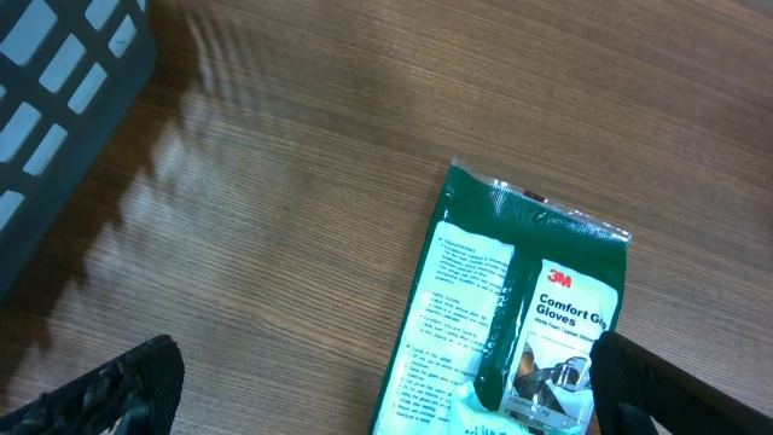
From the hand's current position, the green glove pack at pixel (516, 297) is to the right.
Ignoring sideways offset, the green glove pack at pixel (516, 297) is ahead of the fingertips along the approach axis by 0.12 metres.
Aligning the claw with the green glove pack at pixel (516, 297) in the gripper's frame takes 0.08 metres to the right and 0.08 metres down.
